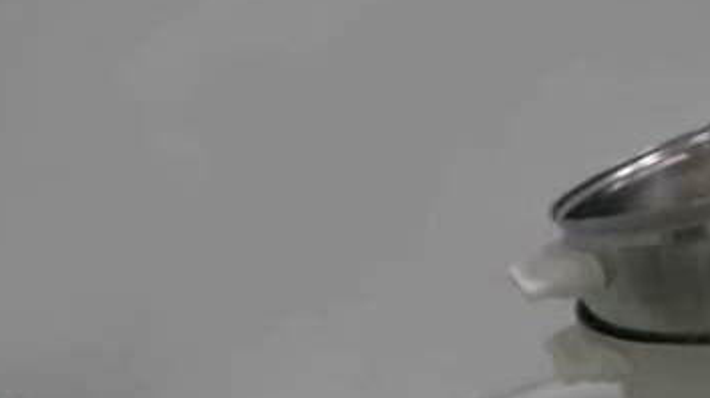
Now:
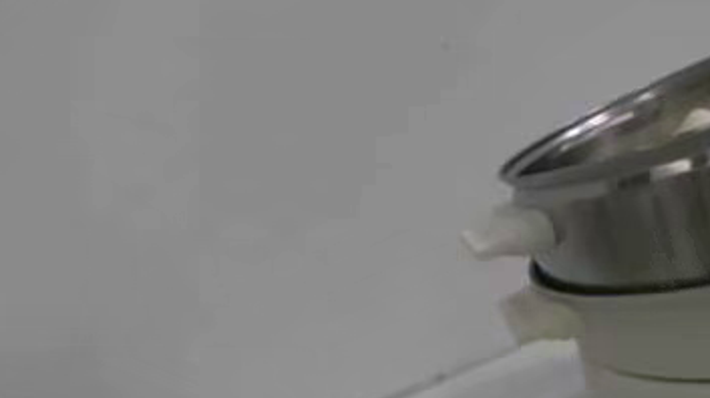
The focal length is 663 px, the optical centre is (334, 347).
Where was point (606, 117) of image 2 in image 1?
[659, 157]
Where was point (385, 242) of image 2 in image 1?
[428, 269]
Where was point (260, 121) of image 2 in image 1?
[310, 146]
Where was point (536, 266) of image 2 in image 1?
[583, 306]
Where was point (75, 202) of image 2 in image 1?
[126, 218]
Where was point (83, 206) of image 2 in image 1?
[134, 222]
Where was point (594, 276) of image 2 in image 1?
[643, 323]
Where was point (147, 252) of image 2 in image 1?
[194, 269]
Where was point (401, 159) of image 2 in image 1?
[448, 188]
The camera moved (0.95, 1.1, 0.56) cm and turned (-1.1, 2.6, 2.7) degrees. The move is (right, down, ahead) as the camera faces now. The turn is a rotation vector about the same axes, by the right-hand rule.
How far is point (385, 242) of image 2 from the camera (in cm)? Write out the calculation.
In image 1: (428, 269)
Lens distortion: small
Without the rotation = (428, 269) rotated by (1.1, -2.6, -2.7) degrees = (394, 253)
Parallax in y = 253 - 242 = 11 px
Pixels from centre = 253 - 347 = -94 px
Depth = (focal length * move down - pixels from centre * move ahead) / parallax = (663 * 1.1 - (-94) * 0.56) / 11 = (729.3 - (-52.64)) / 11 = 781.94 / 11 = 71.1 cm
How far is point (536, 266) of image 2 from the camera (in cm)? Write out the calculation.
In image 1: (583, 306)
Lens distortion: small
Without the rotation = (583, 306) rotated by (1.1, -2.6, -2.7) degrees = (547, 283)
Parallax in y = 283 - 266 = 17 px
Pixels from centre = 283 - 347 = -64 px
Depth = (focal length * move down - pixels from centre * move ahead) / parallax = (663 * 1.1 - (-64) * 0.56) / 17 = (729.3 - (-35.84)) / 17 = 765.14 / 17 = 45.0 cm
